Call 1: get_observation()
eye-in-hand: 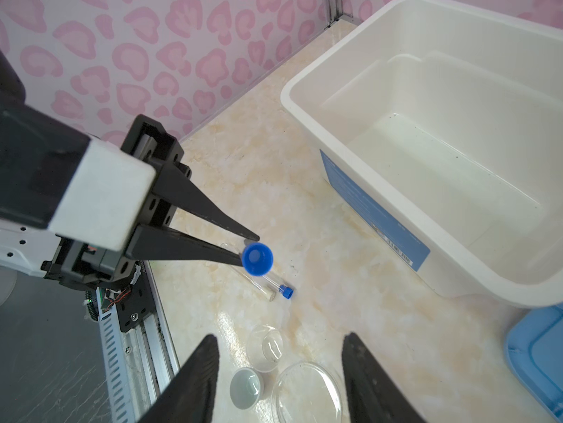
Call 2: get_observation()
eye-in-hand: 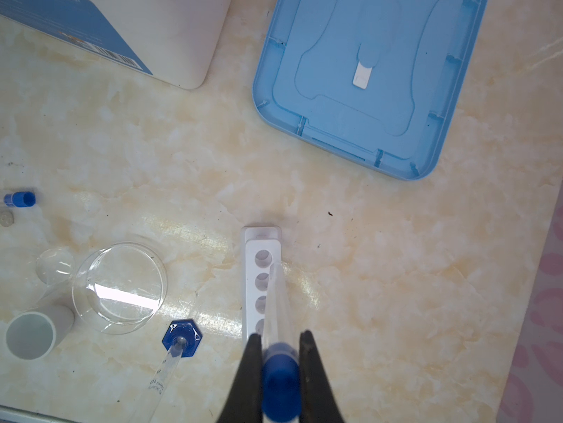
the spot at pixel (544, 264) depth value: 38.6 cm.
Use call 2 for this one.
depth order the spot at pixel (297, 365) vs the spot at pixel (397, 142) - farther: The spot at pixel (397, 142).
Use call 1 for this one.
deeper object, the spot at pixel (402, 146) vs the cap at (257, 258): The spot at pixel (402, 146).
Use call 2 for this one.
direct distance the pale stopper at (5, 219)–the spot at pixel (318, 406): 35.5 cm.
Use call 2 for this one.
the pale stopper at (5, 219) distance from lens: 24.5 cm.
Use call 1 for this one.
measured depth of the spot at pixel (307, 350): 33.7 cm.
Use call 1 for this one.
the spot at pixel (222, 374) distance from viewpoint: 35.5 cm.
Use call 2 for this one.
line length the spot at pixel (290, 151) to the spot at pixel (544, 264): 44.5 cm.
